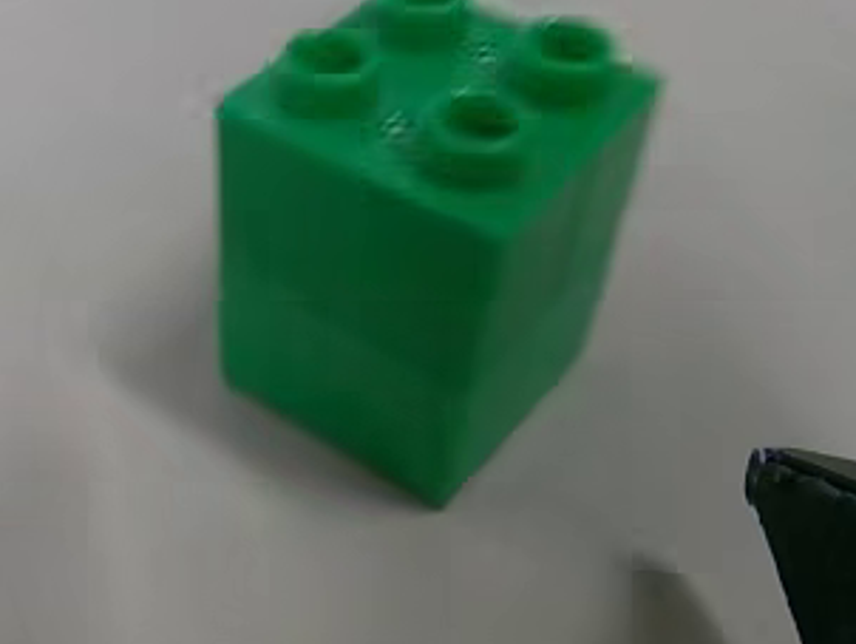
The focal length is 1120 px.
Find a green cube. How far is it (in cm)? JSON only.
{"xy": [429, 160], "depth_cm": 10.6}
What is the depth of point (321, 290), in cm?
12.0
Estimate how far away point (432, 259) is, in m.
0.109
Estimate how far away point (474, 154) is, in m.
0.103
